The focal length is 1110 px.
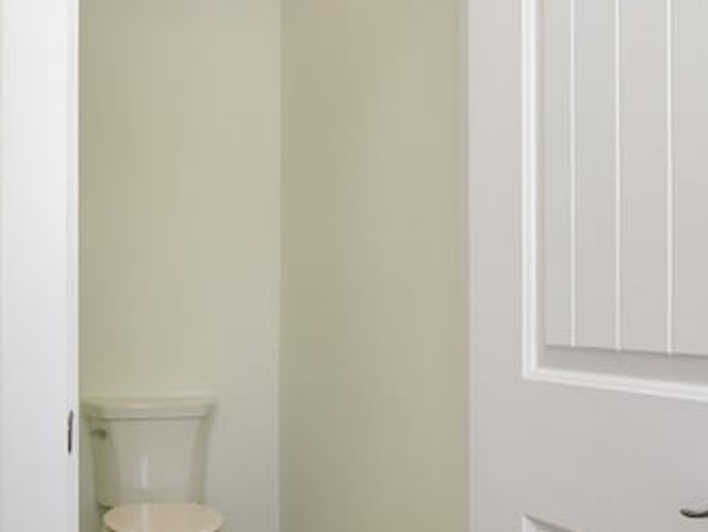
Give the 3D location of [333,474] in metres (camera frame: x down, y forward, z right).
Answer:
(0.61, 3.27, -0.06)

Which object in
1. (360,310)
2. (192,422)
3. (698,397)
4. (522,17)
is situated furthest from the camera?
(192,422)

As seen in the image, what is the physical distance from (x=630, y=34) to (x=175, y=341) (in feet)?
9.65

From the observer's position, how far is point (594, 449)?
1.26m

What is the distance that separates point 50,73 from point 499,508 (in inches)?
32.2

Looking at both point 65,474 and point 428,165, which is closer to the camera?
point 65,474

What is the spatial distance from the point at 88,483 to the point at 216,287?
793 millimetres

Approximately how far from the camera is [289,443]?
3.86m

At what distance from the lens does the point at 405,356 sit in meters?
2.60

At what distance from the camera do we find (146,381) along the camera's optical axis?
12.7ft

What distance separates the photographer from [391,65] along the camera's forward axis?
8.80 feet

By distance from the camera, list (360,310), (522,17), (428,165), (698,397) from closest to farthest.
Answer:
(698,397) < (522,17) < (428,165) < (360,310)

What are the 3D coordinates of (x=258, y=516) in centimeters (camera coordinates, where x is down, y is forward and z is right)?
(89, 400, -34)

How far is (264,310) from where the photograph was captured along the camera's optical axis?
401 cm

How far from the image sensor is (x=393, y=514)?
2692 millimetres

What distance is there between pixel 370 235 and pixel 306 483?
1.08m

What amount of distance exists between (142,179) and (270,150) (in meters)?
0.47

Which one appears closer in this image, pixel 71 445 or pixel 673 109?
pixel 673 109

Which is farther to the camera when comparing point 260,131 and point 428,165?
point 260,131

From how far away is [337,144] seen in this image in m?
3.19

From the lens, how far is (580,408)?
128 cm

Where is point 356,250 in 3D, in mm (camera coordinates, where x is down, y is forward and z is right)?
(-43, 3014, 5)

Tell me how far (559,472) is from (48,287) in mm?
694
